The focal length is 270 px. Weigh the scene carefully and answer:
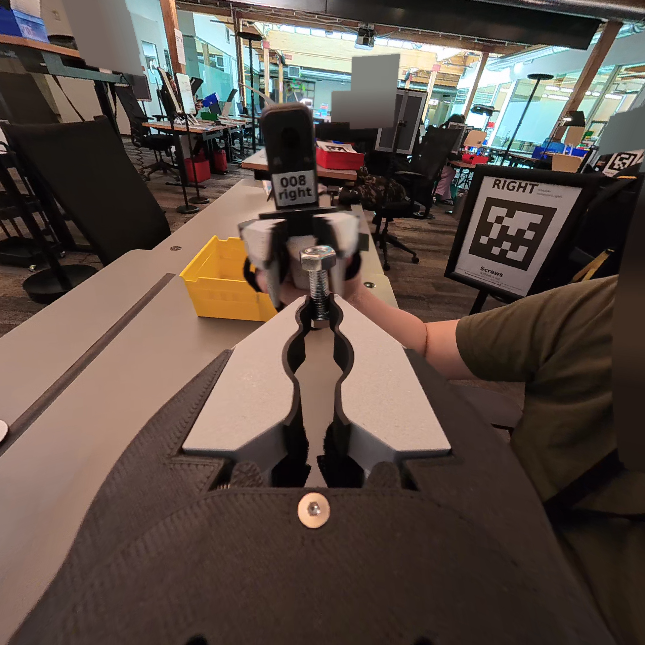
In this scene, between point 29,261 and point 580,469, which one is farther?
point 29,261

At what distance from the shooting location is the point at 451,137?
6.466 ft

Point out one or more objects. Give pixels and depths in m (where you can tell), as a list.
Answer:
- silver bolt (318, 289): 0.133 m
- black chair (87, 191): 0.811 m
- yellow bin (216, 279)
- hex nut (317, 257): 0.126 m
- grey table (87, 349): 0.474 m

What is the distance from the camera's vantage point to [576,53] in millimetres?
4860

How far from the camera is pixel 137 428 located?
0.371m

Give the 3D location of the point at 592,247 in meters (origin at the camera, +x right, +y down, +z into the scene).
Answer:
(1.379, -0.386, 1.384)

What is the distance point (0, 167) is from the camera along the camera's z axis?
1341mm

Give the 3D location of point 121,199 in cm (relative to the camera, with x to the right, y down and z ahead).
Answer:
(-70.2, -43.0, 94.5)

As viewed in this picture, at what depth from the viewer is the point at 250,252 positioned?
150 mm

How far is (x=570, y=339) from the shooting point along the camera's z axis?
31.1cm

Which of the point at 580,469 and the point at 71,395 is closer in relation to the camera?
the point at 580,469

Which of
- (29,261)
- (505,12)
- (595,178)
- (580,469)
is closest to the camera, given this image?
(580,469)

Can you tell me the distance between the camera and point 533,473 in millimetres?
352

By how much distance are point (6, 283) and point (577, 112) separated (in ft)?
22.644

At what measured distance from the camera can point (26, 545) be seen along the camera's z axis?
0.878 ft

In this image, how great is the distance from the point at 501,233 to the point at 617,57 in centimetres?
740.0

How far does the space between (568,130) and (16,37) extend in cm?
601.7

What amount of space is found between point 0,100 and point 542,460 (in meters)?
2.910
